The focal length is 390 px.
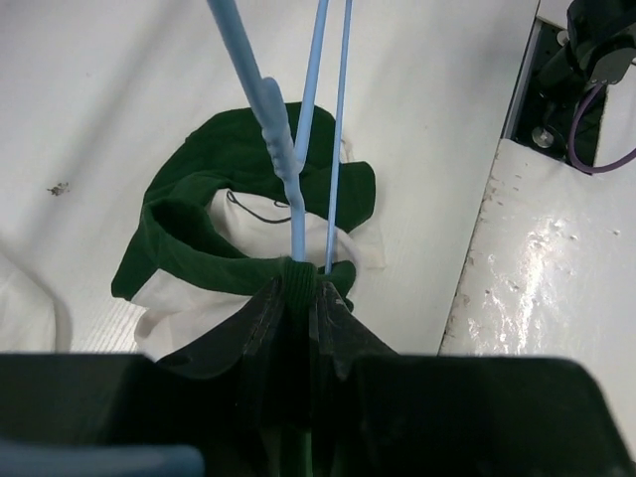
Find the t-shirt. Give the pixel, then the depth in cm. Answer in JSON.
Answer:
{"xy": [230, 160], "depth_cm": 38.7}

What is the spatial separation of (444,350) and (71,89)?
1.653 feet

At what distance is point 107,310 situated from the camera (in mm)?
384

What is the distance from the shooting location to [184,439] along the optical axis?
1.83 inches

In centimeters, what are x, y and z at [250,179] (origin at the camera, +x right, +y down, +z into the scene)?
(-6.1, -6.3, 37.3)

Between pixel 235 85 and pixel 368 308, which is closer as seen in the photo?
pixel 368 308

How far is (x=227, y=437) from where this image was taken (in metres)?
0.060

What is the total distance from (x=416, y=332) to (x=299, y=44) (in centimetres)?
37.3

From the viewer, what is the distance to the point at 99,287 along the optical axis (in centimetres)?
38.8

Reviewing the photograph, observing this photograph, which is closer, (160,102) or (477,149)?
(160,102)

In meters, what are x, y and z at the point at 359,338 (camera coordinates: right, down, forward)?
(0.010, 0.021, 0.087)

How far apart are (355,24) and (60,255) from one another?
1.453ft

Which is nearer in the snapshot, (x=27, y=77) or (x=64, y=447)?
(x=64, y=447)

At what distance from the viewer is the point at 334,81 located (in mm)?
475

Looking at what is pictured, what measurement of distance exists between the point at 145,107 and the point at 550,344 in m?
0.527

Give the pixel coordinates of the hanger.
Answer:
(279, 130)

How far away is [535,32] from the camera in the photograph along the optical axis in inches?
20.84

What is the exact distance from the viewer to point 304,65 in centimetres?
47.5

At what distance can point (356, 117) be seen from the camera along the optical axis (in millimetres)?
467
